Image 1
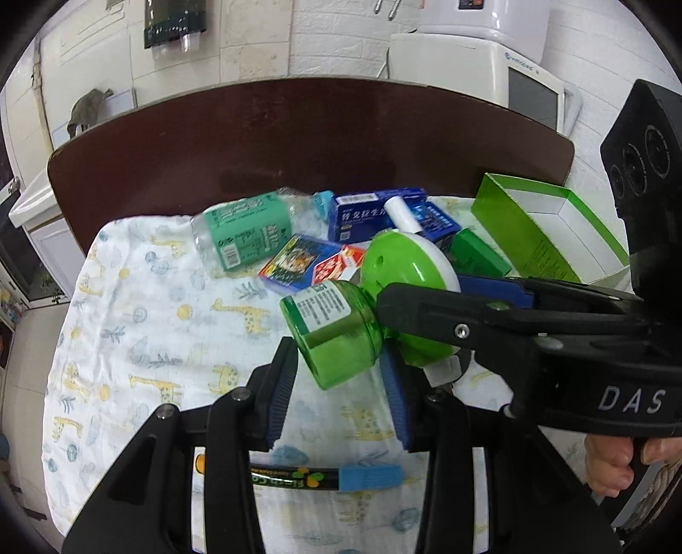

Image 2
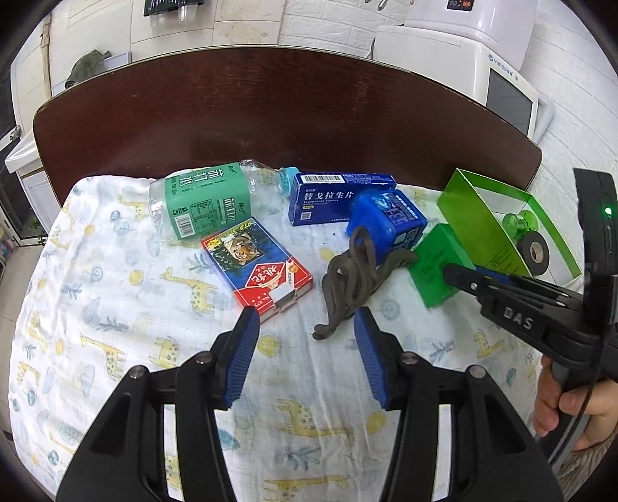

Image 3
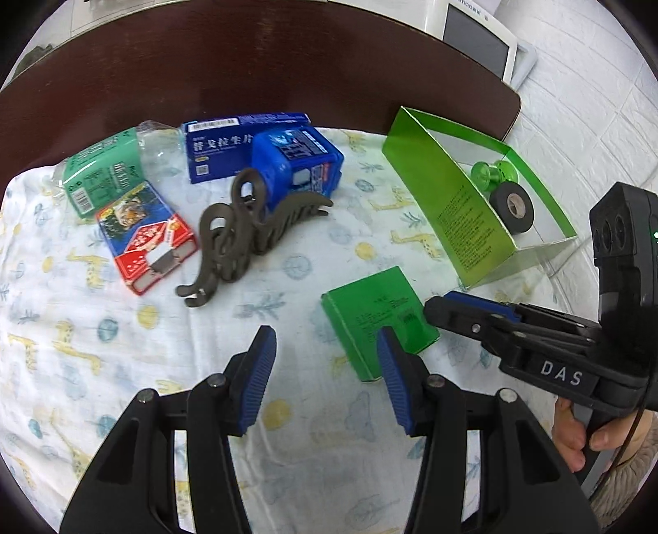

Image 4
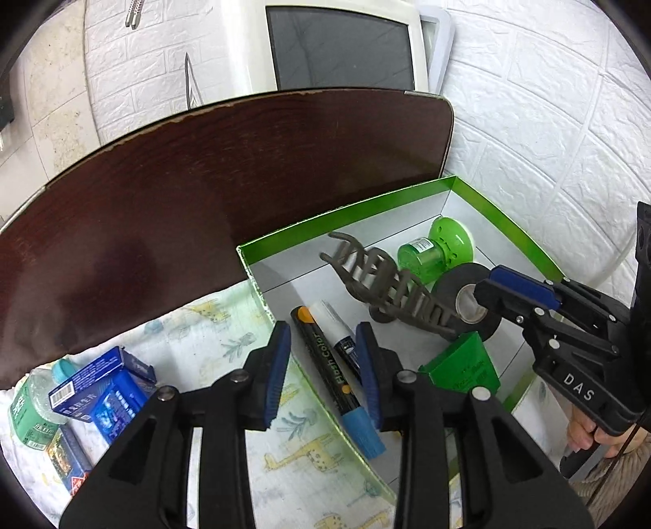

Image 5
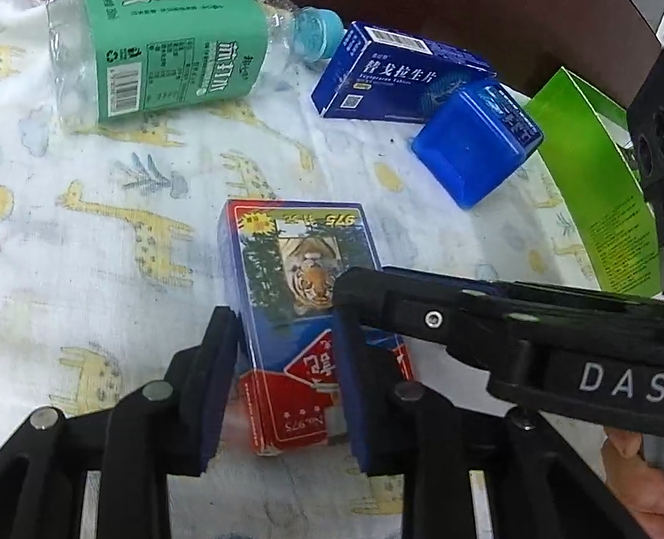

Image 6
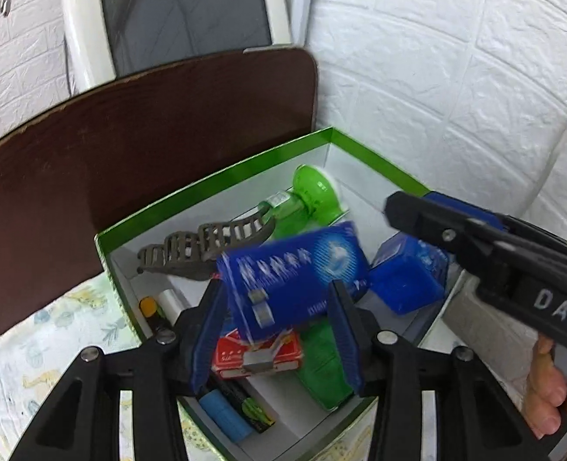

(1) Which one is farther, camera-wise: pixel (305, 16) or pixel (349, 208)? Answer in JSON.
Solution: {"estimate": "pixel (349, 208)"}
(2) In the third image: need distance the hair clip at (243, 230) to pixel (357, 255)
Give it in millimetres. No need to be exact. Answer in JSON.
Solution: {"estimate_mm": 91}
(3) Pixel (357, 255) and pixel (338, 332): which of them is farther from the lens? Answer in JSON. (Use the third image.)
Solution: {"estimate": "pixel (357, 255)"}
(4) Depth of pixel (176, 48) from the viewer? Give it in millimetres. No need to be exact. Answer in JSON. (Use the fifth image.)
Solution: {"estimate_mm": 123}
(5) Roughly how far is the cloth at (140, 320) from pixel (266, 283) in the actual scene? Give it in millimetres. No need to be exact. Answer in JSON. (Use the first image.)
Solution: {"estimate_mm": 140}
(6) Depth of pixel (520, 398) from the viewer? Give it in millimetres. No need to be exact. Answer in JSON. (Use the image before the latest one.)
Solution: {"estimate_mm": 73}
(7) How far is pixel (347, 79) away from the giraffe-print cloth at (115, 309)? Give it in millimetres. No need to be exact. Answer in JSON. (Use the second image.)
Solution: {"estimate_mm": 309}
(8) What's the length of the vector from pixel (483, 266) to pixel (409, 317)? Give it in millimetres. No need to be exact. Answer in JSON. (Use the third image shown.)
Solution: {"estimate_mm": 93}
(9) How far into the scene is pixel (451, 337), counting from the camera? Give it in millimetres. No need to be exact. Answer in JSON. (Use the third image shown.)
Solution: {"estimate_mm": 179}
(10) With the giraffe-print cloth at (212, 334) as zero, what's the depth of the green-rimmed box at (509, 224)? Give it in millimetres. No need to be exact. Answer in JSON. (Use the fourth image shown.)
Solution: {"estimate_mm": 32}
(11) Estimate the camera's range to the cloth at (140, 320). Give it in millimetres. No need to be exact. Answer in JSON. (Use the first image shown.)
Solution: {"estimate_mm": 200}
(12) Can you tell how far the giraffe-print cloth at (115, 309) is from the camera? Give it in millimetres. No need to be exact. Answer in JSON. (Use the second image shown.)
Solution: {"estimate_mm": 154}
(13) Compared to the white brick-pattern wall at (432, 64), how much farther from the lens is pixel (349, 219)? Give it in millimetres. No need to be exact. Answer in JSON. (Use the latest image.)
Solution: {"estimate_mm": 124}
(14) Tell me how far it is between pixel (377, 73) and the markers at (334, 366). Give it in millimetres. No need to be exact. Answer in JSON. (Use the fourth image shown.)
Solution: {"estimate_mm": 269}
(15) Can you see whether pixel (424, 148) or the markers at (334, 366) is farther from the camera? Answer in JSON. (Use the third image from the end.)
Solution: {"estimate": "pixel (424, 148)"}
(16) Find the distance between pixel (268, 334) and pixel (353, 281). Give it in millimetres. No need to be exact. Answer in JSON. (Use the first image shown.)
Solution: {"estimate_mm": 84}
